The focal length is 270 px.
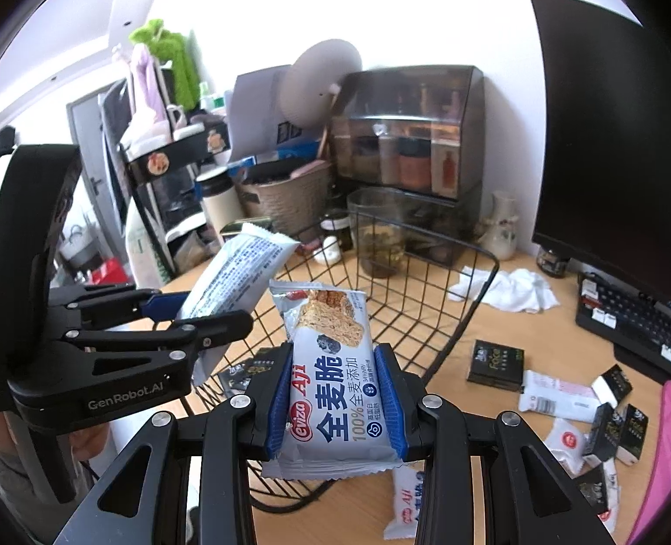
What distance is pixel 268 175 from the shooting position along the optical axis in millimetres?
454

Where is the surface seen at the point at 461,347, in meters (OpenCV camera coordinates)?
(0.160, 0.094, 0.304)

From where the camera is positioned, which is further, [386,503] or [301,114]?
[301,114]

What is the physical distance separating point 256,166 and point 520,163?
47.0cm

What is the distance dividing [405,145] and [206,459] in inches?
16.67

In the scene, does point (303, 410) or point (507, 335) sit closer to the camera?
point (303, 410)

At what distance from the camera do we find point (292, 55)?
1.769ft

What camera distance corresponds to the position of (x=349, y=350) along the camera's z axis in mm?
105

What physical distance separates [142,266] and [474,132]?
0.676 metres

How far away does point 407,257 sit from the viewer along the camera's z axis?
483 millimetres

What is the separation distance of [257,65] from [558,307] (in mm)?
994

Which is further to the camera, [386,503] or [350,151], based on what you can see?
[350,151]

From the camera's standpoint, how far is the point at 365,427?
0.266ft

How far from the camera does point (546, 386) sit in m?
0.209

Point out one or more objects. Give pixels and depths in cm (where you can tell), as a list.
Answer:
- blue-and-white Aji cracker pack (331, 341): 10.6 cm
- white pack (239, 267)
- white cloth (509, 289): 32.9 cm

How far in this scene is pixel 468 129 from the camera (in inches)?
12.43

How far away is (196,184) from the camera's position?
0.455 m

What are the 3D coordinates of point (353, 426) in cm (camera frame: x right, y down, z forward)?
(0.6, 5.2, 8.1)
